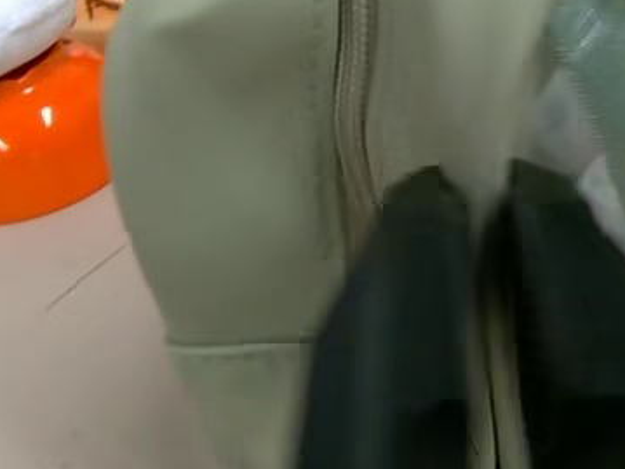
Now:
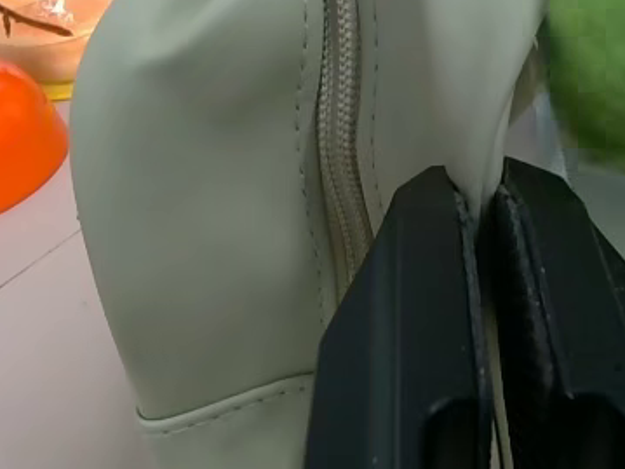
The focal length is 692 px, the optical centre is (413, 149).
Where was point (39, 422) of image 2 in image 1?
[146, 397]
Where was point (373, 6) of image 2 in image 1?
moved
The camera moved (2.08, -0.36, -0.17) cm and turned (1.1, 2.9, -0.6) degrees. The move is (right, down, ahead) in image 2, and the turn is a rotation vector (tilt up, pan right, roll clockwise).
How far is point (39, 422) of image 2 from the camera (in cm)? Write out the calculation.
Same point in image 1: (146, 397)
Lens distortion: too large to triangulate
Depth ~ 21.6 cm
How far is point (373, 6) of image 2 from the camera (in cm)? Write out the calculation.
Same point in image 1: it moved, so can't triangulate
Depth ~ 10.2 cm
